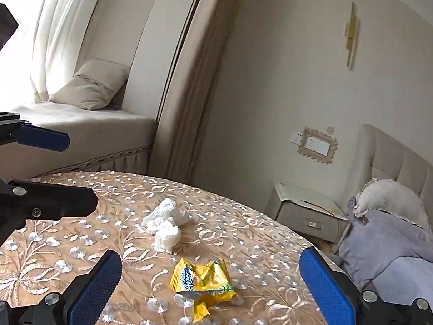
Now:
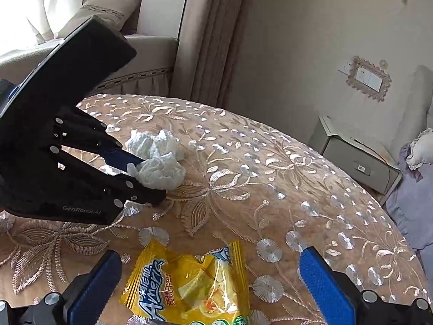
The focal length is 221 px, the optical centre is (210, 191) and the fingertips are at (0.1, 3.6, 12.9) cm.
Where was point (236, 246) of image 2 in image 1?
[221, 260]
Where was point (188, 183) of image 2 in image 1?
[186, 236]
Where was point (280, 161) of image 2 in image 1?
[240, 223]
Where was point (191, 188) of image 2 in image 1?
[189, 239]
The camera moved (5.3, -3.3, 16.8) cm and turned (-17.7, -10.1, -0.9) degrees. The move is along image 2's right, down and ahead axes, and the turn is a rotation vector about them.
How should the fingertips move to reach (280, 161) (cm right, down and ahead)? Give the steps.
Same point in image 1: (240, 223)
Lens distortion: small
Corrected for the turn = (240, 223) rotated by (17.7, 10.1, 0.9) degrees = (282, 155)
Shift in y = 155 - 161 = -6 px, too small to triangulate
Depth ≈ 31.3 cm
Right of the camera ≈ 10.4 cm
Down from the camera ≈ -4.3 cm
Offset = (right, down, depth) - fingertips = (10.4, -4.3, 31.3) - (0.1, 3.6, 12.9) = (10.3, -7.9, 18.4) cm
Would the fingertips close on that exact spot? no
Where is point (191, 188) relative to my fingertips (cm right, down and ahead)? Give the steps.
Same point in image 1: (189, 239)
Lens distortion: small
Corrected for the turn = (189, 239) rotated by (17.7, 10.1, 0.9) degrees = (228, 170)
Shift in x = 228 - 191 = 37 px
Pixels from centre = 228 - 210 = 18 px
Depth = (focal length × move right - pixels from centre × move ahead) / shift = (221 × 5.3 - 18 × 16.8) / 37 = (1171.3 - 302.4) / 37 = 868.9 / 37 = 23.5 cm
Right of the camera = (x - centre x) × depth / focal length = (191 - 210) × 23.5 / 221 = -2.0 cm
Down from the camera = (y - centre y) × depth / focal length = (188 - 191) × 23.5 / 221 = -0.3 cm
Offset = (right, down, depth) - fingertips = (-2.0, -0.3, 23.5) - (0.1, 3.6, 12.9) = (-2.1, -3.9, 10.6) cm
Would the fingertips close on that exact spot? no
